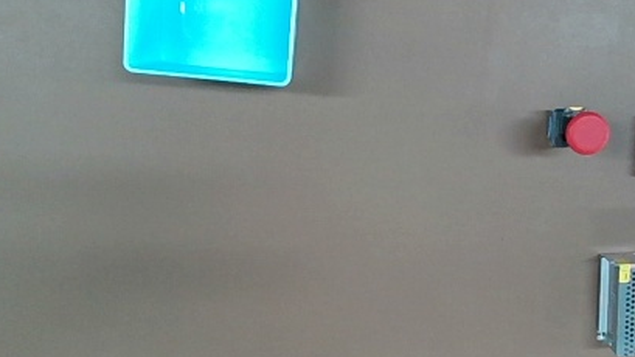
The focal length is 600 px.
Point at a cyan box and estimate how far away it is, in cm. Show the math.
Pixel: (211, 16)
Opposite edges: (125, 6), (295, 23)
Span in the image = √((295 - 125)² + (23 - 6)²) = 171 px
Real span ≈ 15.1 cm
Distance = focal length × real span / span in the image = 600 × 15.1 / 171 = 53.0 cm
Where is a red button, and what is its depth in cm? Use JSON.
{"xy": [581, 132], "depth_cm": 53.1}
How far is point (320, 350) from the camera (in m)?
0.64
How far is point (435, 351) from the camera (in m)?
0.64
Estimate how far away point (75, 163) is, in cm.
59.6
